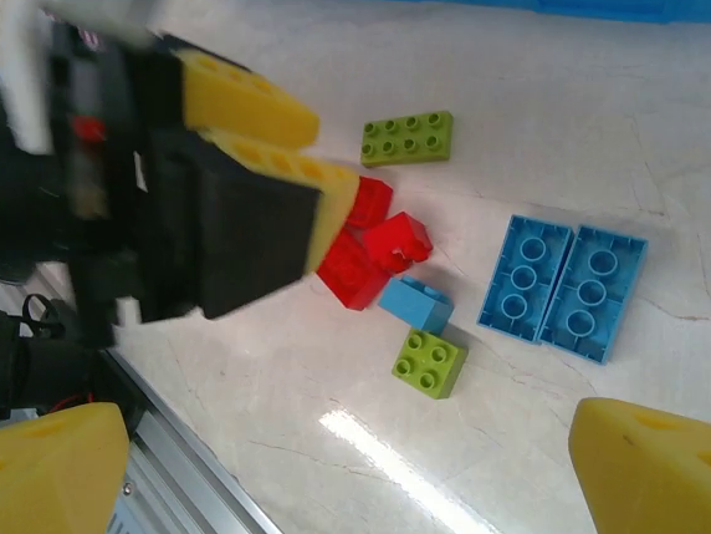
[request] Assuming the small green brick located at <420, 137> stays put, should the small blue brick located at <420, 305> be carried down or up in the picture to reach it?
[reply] Up.
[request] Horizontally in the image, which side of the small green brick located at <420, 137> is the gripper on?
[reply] Left.
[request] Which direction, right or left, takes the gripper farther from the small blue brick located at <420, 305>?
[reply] Left.
